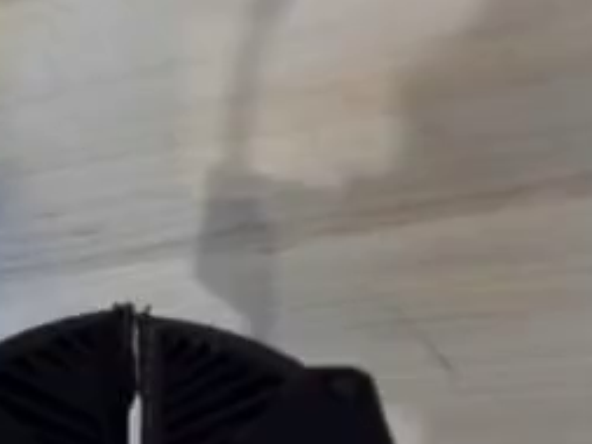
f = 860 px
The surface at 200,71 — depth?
~25.8 cm
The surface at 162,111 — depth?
~26.3 cm
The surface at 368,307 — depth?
~27.1 cm
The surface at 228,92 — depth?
~25.9 cm
